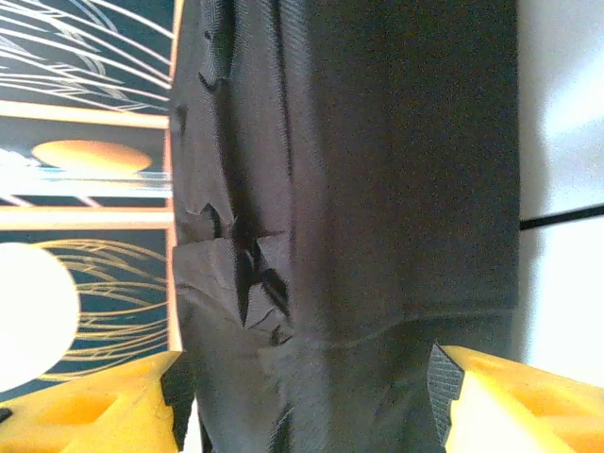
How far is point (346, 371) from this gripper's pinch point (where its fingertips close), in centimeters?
1.6

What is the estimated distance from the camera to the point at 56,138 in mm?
567

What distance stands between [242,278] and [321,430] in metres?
0.08

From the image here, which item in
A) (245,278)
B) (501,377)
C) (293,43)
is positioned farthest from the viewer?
(245,278)

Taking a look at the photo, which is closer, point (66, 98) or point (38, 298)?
point (66, 98)

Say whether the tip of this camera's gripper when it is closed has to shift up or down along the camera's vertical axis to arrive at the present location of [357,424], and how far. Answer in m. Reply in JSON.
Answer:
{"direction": "down", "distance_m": 0.023}

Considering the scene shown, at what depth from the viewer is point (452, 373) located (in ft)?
0.26

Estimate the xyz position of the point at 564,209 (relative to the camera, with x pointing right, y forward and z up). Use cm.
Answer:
(9.0, 12.6, 0.7)

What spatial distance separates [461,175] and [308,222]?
0.06 meters

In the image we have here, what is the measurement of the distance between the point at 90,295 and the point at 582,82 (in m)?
0.79

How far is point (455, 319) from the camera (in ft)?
0.40

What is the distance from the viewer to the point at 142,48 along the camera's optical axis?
378 mm

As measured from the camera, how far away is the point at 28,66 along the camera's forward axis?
1.293ft

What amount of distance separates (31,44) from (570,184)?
1.498 feet

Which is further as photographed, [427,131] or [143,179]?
[143,179]

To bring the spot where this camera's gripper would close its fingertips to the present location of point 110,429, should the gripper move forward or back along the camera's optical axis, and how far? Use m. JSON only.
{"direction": "back", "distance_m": 0.035}

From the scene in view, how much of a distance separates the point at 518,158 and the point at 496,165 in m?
0.01

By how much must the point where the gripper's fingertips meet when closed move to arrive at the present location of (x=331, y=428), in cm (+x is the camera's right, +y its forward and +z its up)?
(0.6, 1.3, -2.2)

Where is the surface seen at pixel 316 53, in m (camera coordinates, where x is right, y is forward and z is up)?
(0.004, 0.099, 0.047)

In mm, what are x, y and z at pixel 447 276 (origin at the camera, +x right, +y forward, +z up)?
(48, 121, -15)

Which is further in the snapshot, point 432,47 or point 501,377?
point 432,47

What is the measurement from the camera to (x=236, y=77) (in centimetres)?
15.8

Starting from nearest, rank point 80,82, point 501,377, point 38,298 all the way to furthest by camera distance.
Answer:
point 501,377 < point 80,82 < point 38,298

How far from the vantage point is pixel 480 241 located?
12.4cm

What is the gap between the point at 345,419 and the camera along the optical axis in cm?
10.7

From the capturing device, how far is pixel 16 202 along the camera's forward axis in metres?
0.70
